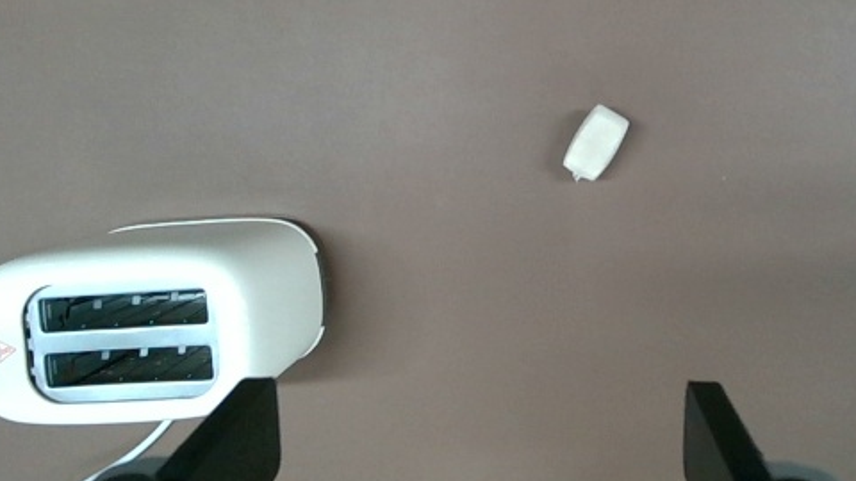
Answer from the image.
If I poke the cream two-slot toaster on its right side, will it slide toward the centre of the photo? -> no
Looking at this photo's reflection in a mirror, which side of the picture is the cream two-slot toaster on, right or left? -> right
